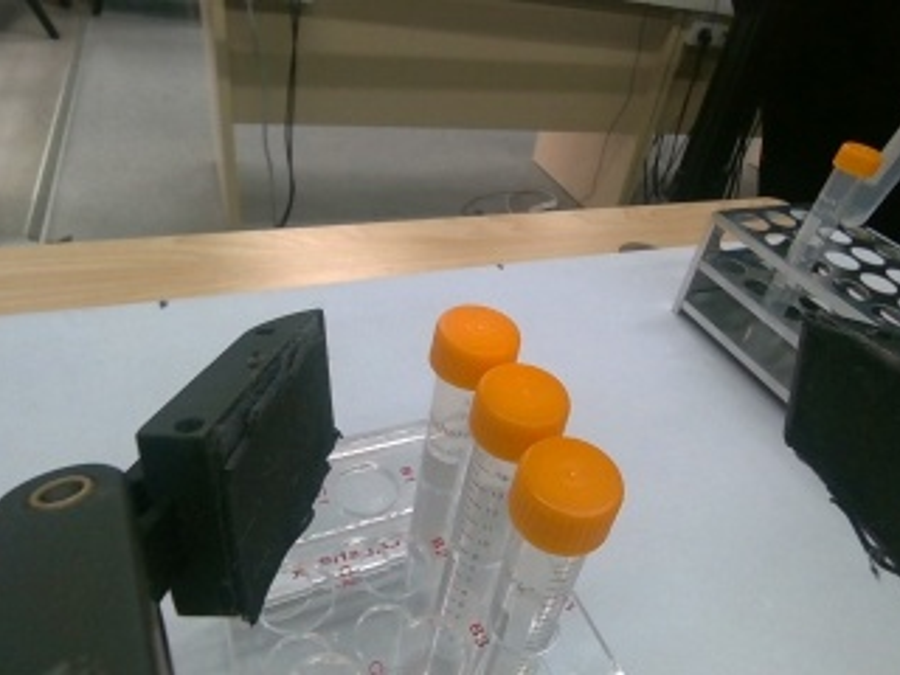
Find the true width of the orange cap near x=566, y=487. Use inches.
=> 0.8 inches
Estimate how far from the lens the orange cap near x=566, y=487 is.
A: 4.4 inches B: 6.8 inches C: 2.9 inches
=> A
